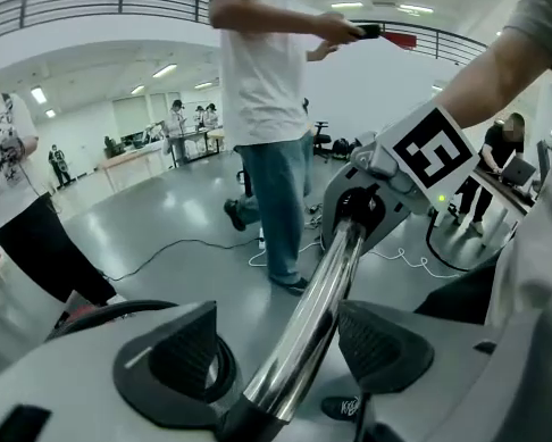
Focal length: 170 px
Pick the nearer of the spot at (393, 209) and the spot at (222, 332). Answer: The spot at (393, 209)
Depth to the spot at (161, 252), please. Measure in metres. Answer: 1.23 m
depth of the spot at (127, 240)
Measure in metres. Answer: 1.33 m
